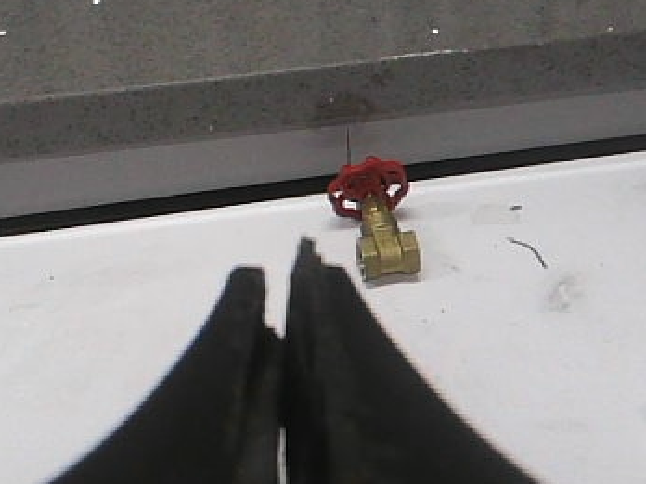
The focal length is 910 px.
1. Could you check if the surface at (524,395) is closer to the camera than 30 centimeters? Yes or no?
no
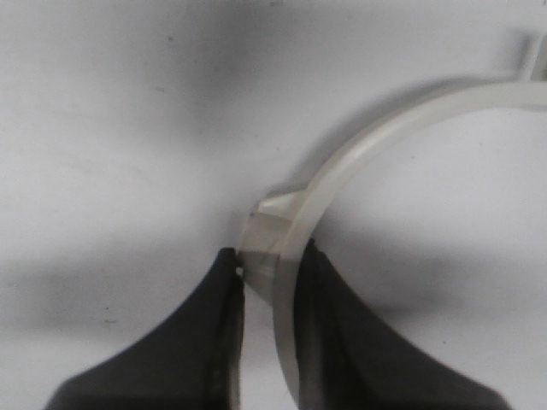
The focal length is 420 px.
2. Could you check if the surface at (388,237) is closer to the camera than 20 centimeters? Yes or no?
yes
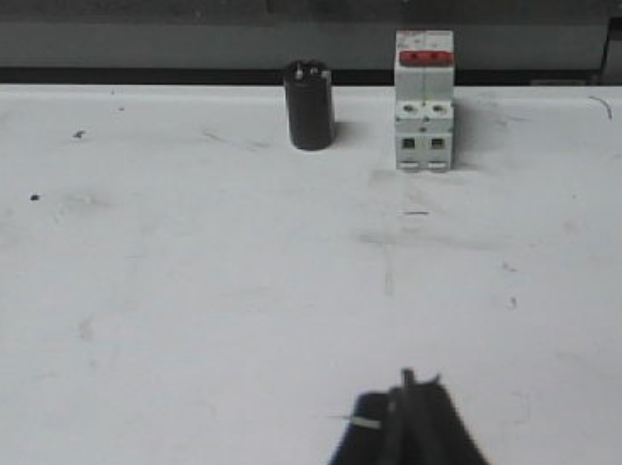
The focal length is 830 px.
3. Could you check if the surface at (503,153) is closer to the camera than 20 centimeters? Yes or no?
no
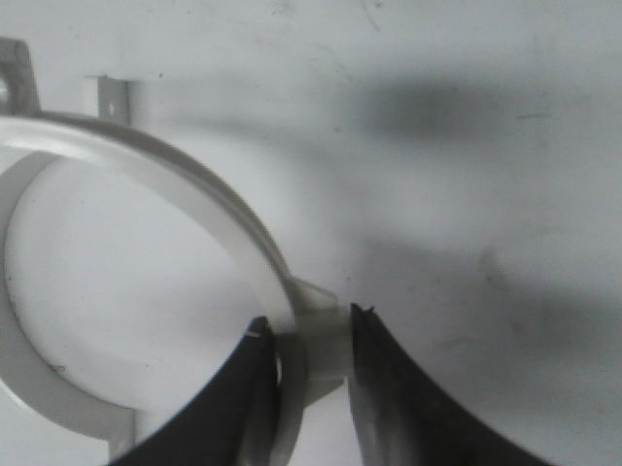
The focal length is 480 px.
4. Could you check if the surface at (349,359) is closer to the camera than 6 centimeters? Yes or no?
no
